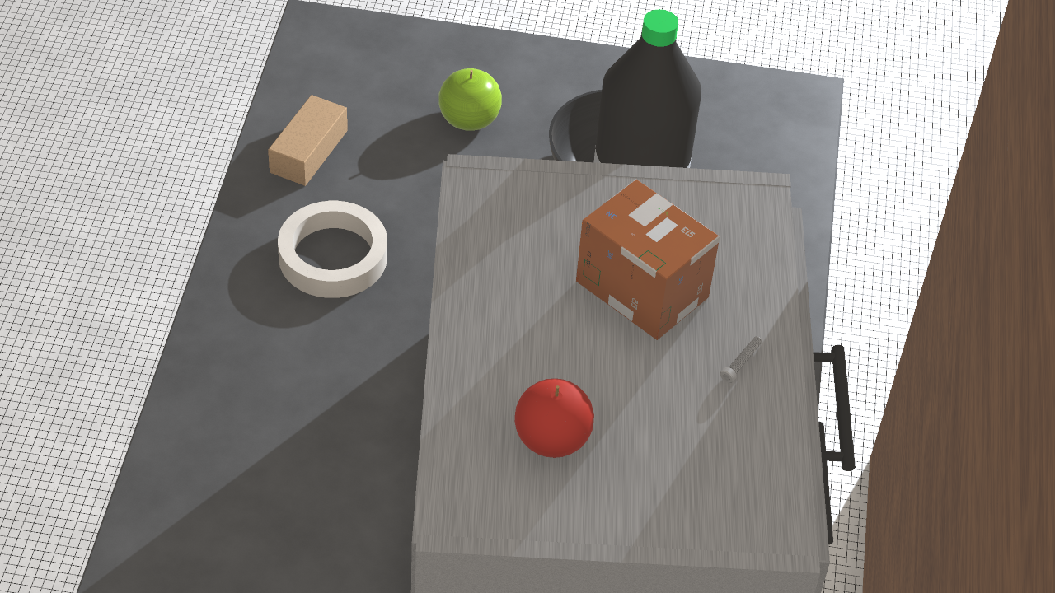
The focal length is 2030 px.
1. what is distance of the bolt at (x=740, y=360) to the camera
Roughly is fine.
1.6 m
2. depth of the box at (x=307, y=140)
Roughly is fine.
2.0 m
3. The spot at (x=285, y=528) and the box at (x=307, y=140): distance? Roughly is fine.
0.4 m
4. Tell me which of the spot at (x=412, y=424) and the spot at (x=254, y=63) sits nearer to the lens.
the spot at (x=412, y=424)
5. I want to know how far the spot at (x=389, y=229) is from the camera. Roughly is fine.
2.0 m
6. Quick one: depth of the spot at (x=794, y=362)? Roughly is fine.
1.6 m
